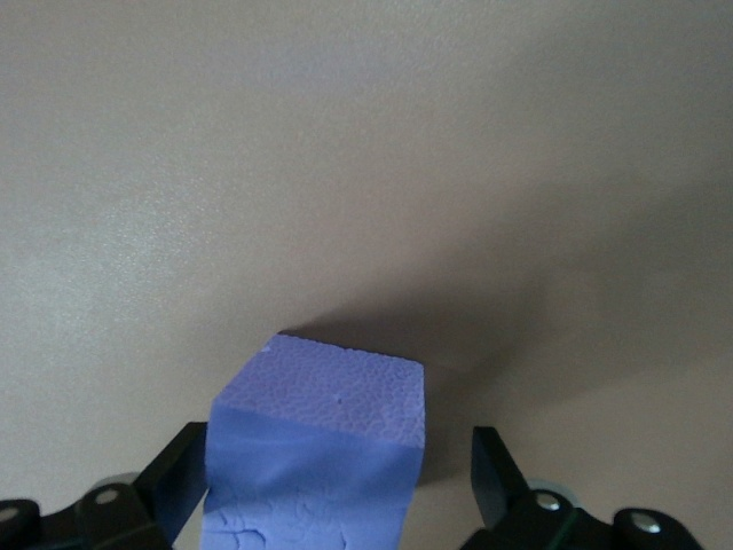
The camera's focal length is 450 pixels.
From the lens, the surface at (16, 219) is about 16.8 centimetres away.
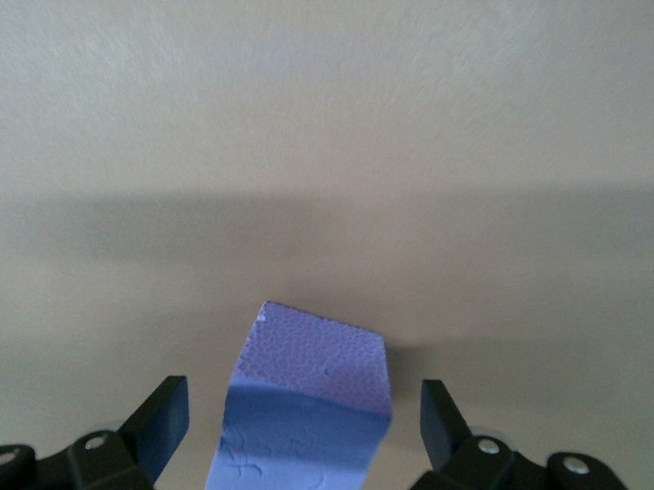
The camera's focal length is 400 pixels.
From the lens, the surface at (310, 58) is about 15.5 centimetres away.
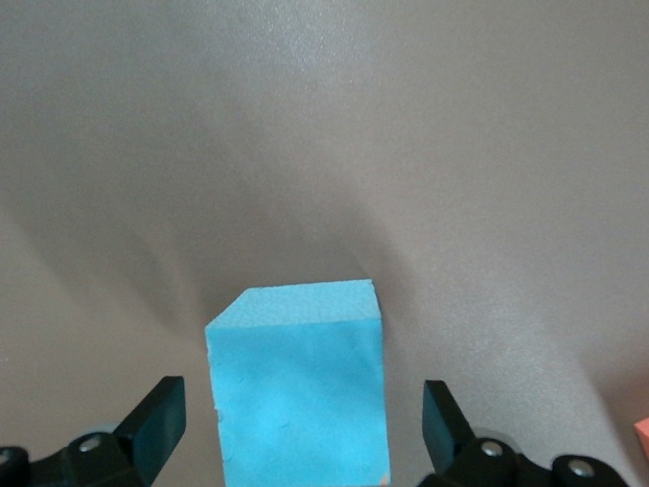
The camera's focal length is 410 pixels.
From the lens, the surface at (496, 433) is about 19.4 centimetres away.
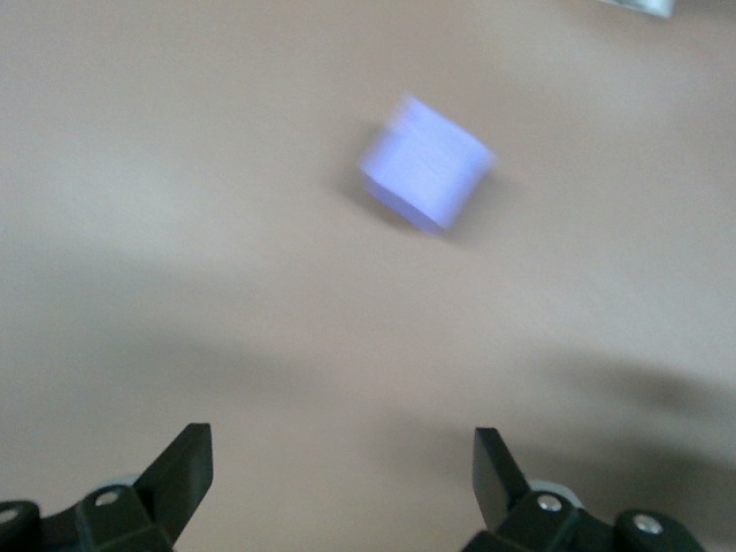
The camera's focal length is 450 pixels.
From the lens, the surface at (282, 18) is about 36.4 centimetres away.
